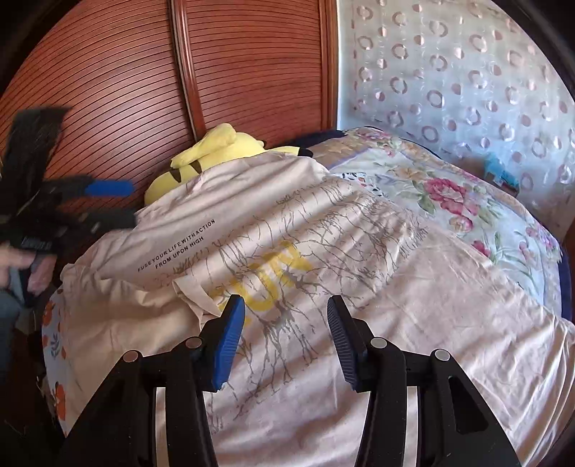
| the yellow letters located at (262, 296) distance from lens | 7.0in |
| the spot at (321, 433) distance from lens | 4.0in |
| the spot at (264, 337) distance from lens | 6.0in |
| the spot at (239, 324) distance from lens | 3.9in |
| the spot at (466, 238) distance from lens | 21.6in |
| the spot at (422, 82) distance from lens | 44.0in |
